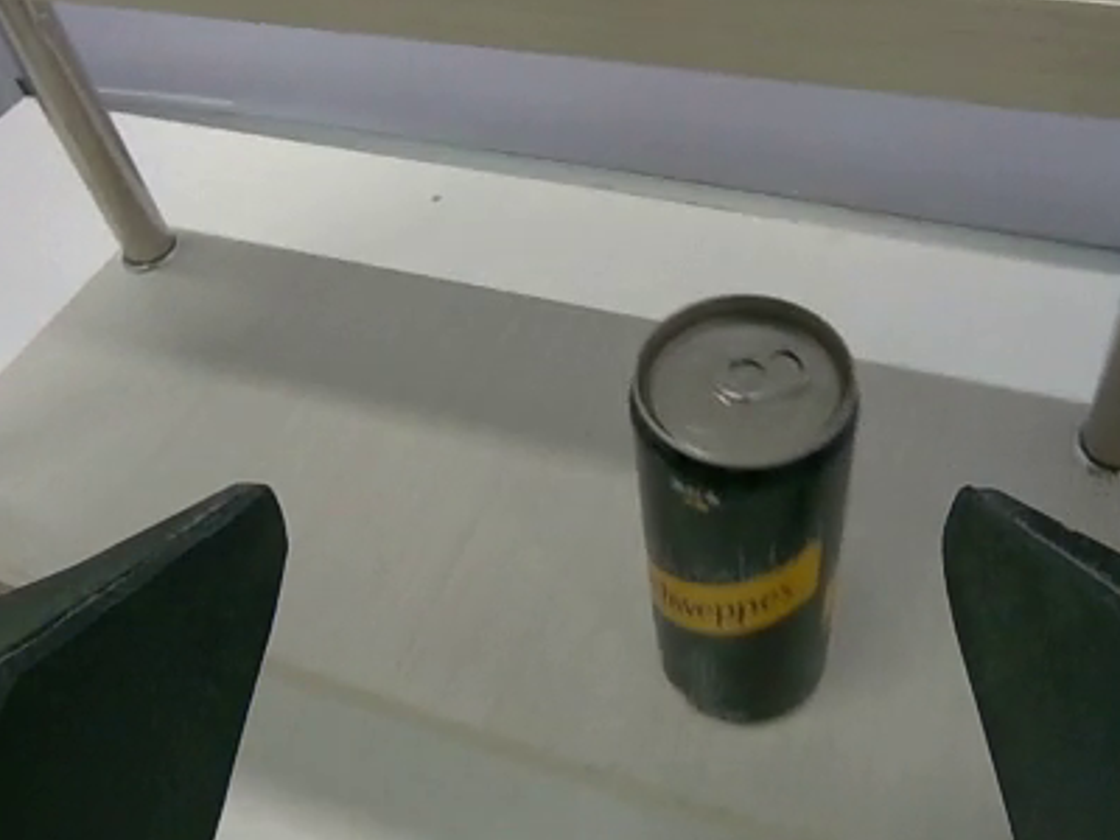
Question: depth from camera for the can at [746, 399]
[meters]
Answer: 0.265 m.

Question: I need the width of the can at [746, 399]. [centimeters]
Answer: 5.1 cm.

